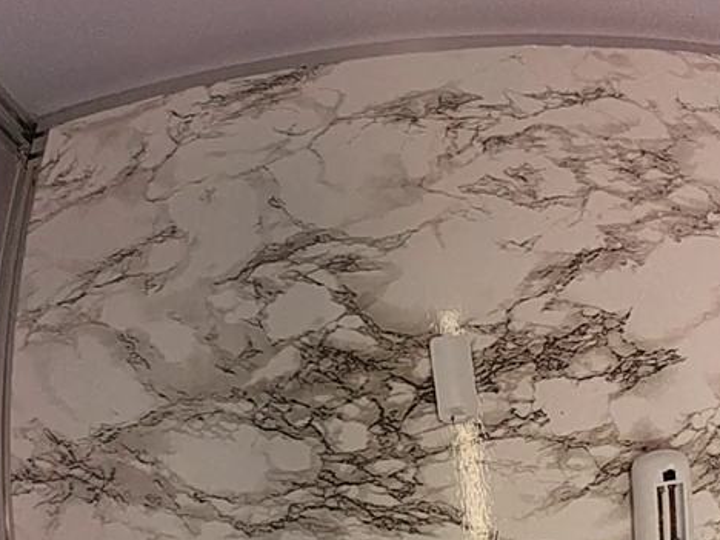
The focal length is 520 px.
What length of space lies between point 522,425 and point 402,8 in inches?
15.15

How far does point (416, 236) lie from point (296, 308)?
0.345ft

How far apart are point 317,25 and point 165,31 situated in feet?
0.483

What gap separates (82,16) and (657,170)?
1.779ft

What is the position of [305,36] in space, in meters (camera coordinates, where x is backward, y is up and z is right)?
(-0.480, 0.232, -0.055)

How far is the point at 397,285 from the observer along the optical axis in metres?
0.379

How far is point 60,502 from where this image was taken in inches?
13.13

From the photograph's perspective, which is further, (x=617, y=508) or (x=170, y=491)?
(x=170, y=491)

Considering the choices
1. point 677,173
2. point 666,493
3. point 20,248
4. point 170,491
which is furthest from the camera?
point 20,248

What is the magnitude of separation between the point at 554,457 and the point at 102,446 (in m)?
0.334

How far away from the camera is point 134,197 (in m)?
0.432

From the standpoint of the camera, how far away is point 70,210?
43.6 centimetres

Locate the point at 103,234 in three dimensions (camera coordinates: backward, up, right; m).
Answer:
(-0.421, 0.035, -0.225)

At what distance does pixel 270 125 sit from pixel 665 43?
0.426 metres

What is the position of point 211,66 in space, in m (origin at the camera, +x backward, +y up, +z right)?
(-0.486, 0.206, -0.150)

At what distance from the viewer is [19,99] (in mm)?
480

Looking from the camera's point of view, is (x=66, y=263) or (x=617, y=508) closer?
(x=617, y=508)

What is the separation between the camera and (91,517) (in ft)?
1.076

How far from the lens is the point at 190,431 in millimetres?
349

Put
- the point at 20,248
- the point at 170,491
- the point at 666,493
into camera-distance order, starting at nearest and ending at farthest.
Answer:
1. the point at 666,493
2. the point at 170,491
3. the point at 20,248

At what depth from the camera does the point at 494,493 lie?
12.44 inches

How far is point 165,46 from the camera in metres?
0.465

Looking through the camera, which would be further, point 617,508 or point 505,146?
point 505,146
